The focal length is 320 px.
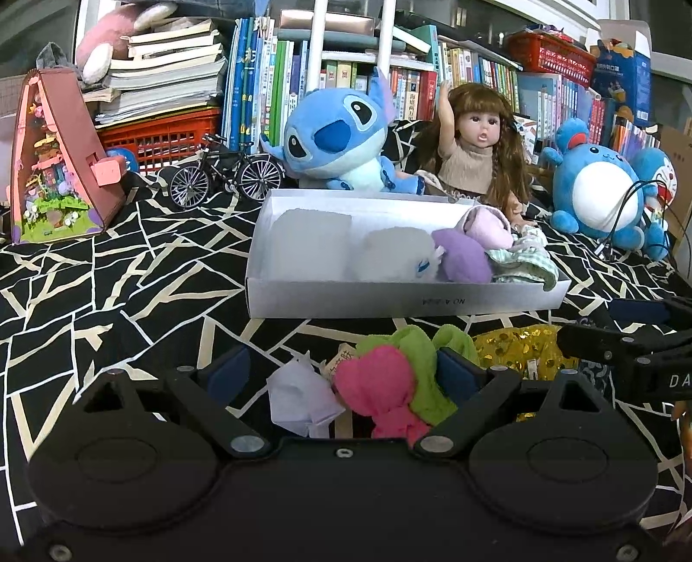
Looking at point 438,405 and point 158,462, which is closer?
point 158,462

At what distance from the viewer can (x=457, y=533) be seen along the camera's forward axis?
3.5 cm

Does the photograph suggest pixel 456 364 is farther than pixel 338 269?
No

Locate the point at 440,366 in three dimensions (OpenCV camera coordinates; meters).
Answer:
(0.040, 0.040, 0.128)

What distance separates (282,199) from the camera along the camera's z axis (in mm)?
406

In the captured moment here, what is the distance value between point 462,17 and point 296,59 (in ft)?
1.814

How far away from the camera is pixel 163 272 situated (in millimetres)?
270

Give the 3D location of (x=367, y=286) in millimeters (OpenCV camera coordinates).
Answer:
(16, 9, 227)

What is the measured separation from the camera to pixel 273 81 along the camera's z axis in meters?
0.441

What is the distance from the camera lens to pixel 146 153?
1.371 feet

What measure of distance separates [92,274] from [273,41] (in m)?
0.411

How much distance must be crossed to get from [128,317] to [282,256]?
0.442 feet

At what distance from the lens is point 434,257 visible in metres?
0.263

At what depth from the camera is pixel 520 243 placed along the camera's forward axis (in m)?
0.282

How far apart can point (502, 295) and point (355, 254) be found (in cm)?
13.0

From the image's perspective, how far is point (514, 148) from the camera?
43.0 cm

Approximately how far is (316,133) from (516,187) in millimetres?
319

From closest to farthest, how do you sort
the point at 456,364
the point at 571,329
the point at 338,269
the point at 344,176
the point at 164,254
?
1. the point at 456,364
2. the point at 571,329
3. the point at 338,269
4. the point at 164,254
5. the point at 344,176

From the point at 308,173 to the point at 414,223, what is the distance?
0.158 meters

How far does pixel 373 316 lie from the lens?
9.60 inches

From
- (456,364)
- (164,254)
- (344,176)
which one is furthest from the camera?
(344,176)

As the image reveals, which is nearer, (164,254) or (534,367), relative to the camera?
(534,367)

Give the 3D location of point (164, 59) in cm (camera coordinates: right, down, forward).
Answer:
(-26.2, -31.2, 34.1)
